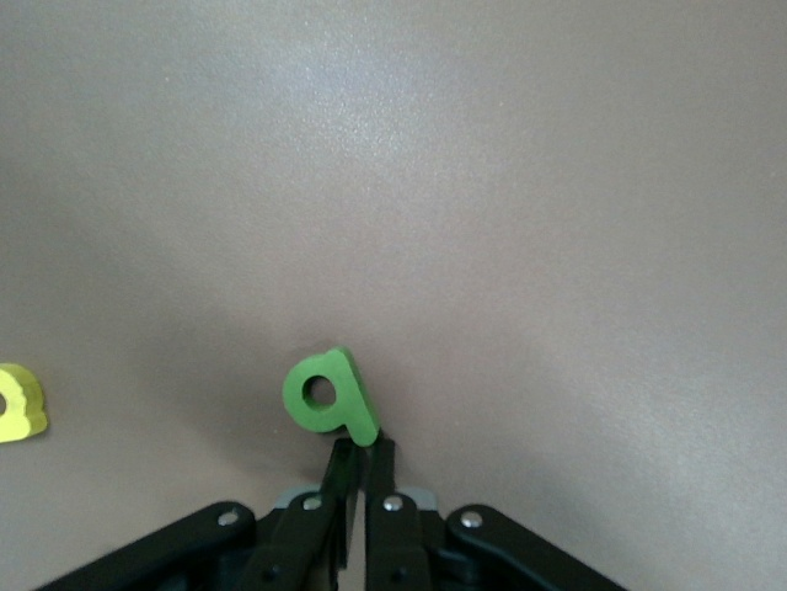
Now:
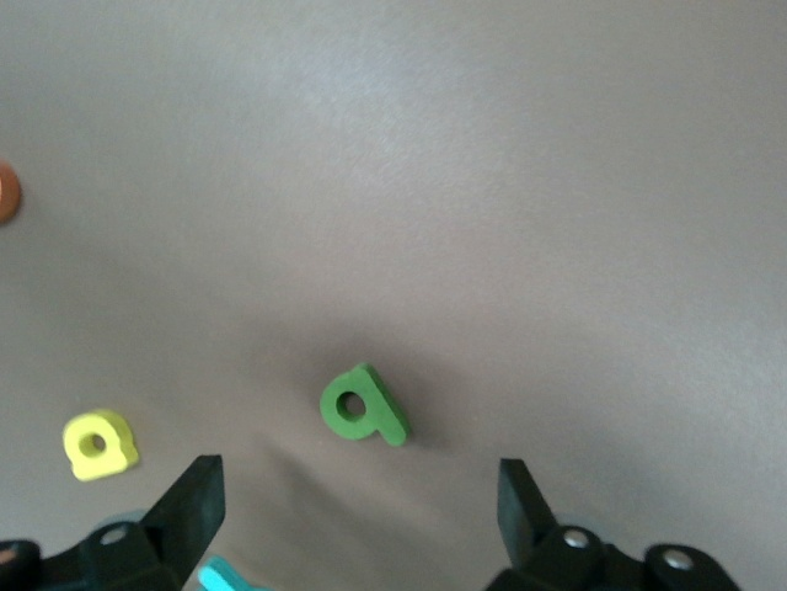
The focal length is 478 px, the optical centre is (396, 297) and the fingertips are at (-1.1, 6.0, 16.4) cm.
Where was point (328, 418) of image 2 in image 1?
[290, 403]
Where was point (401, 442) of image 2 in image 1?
[370, 442]
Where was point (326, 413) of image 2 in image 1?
[288, 396]
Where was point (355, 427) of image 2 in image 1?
[319, 418]
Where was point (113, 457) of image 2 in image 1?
[14, 421]
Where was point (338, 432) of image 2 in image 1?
[299, 422]
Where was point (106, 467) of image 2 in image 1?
[4, 432]
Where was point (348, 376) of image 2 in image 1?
[322, 358]
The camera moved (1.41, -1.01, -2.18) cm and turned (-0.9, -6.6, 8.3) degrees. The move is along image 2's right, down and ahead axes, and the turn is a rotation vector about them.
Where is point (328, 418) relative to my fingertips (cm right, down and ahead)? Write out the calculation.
Match in image 1: (290, 403)
Lens distortion: small
Without the rotation = (290, 403) rotated by (0.9, 6.6, -8.3) degrees = (362, 403)
Disparity in x = 362 - 328 = 34 px
Pixels from centre = 362 - 396 = -34 px
Depth = (focal length * move right - pixels from centre * move ahead) / disparity = (478 * 1.41 - (-34) * (-2.18)) / 34 = (673.98 - 74.12) / 34 = 599.86 / 34 = 17.6 cm
Right of the camera = (x - centre x) * depth / focal length = (328 - 396) * 17.6 / 478 = -2.5 cm
Down from the camera = (y - centre y) * depth / focal length = (418 - 297) * 17.6 / 478 = 4.5 cm
Offset = (right, down, depth) - fingertips = (-2.5, 4.5, 17.6) - (-1.1, 6.0, 16.4) = (-1.4, -1.5, 1.2) cm
Between the fingers? maybe
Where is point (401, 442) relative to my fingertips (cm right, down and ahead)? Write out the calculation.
Match in image 1: (370, 442)
Lens distortion: small
Without the rotation = (370, 442) rotated by (0.9, 6.6, -8.3) degrees = (446, 433)
Disparity in x = 446 - 401 = 45 px
Pixels from centre = 446 - 396 = 50 px
Depth = (focal length * move right - pixels from centre * move ahead) / disparity = (478 * 1.41 - 50 * (-2.18)) / 45 = (673.98 - (-109)) / 45 = 782.98 / 45 = 17.4 cm
Right of the camera = (x - centre x) * depth / focal length = (401 - 396) * 17.4 / 478 = 0.2 cm
Down from the camera = (y - centre y) * depth / focal length = (442 - 297) * 17.4 / 478 = 5.3 cm
Offset = (right, down, depth) - fingertips = (0.2, 5.3, 17.4) - (-1.1, 6.0, 16.4) = (1.3, -0.7, 1.0) cm
Between the fingers? maybe
